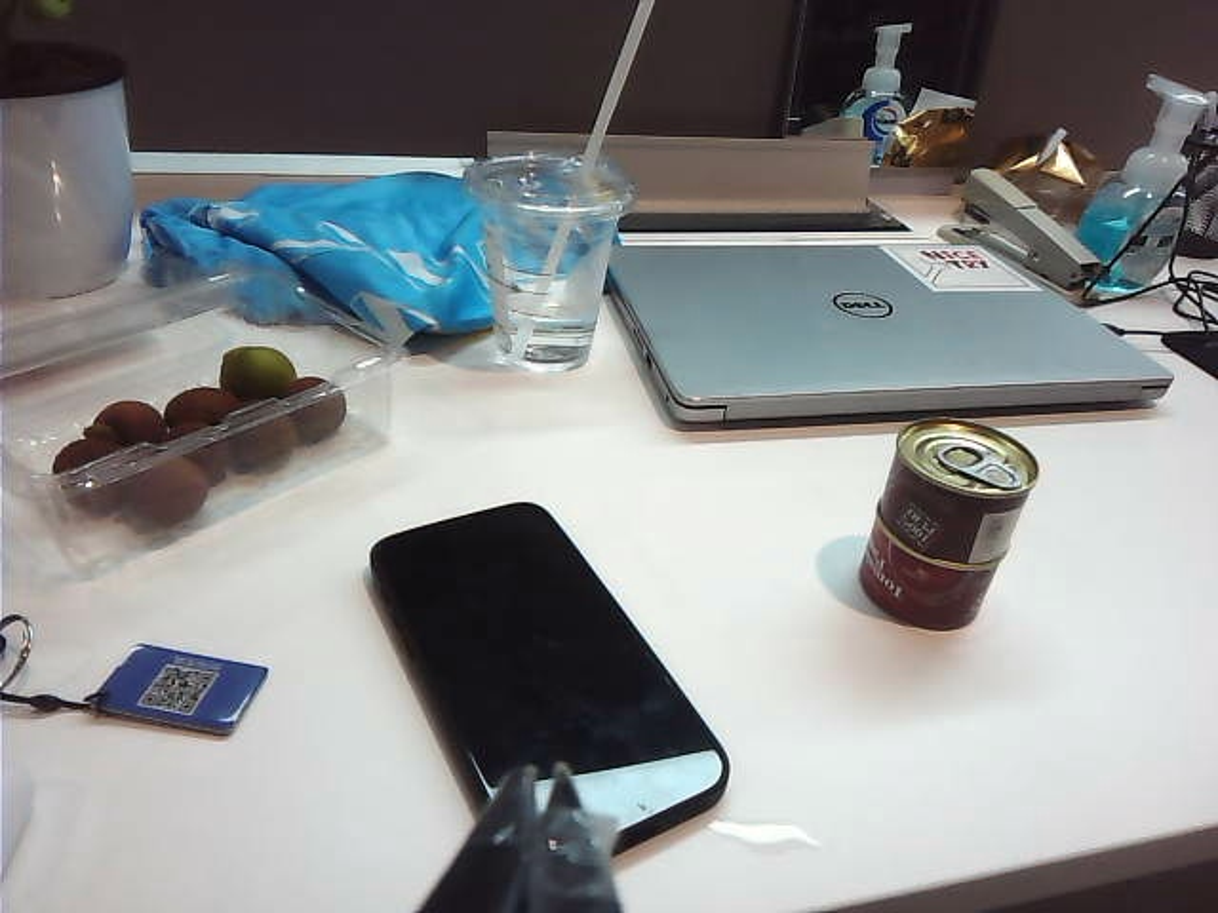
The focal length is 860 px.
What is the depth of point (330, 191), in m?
0.64
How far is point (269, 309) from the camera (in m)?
0.54
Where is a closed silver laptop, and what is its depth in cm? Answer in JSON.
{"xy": [885, 324], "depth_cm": 56.6}
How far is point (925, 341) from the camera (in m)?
0.55
